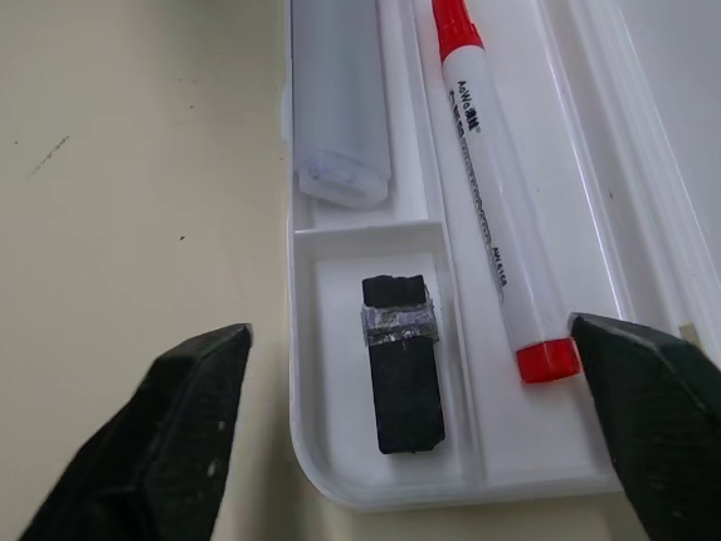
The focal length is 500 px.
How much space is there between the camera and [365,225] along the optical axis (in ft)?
0.437

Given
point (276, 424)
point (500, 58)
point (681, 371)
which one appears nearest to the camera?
point (681, 371)

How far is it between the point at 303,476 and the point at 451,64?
12.1 centimetres

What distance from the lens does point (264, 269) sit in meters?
0.135

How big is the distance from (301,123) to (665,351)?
0.097 meters

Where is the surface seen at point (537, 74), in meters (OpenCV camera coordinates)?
(0.055, -0.060, 0.153)

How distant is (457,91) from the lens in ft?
0.482

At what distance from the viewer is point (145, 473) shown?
5.8 centimetres

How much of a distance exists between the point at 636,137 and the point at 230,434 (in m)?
0.127

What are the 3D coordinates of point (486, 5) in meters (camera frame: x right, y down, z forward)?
(0.042, -0.088, 0.165)

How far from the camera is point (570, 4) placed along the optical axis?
15.7cm

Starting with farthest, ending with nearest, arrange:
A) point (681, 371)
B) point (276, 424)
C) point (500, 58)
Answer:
point (500, 58)
point (276, 424)
point (681, 371)

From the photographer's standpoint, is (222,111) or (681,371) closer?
(681,371)

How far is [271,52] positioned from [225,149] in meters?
0.041

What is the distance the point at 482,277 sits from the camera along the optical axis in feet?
0.428

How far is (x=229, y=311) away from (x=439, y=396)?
0.193ft

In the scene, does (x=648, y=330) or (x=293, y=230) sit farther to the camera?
(x=293, y=230)

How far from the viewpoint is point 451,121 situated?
0.149m

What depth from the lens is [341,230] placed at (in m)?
0.133

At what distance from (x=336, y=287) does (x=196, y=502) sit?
70 mm

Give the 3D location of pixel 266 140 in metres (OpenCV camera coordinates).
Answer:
(-0.029, -0.040, 0.153)

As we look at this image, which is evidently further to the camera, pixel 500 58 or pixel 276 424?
pixel 500 58

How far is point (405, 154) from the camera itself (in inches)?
5.70
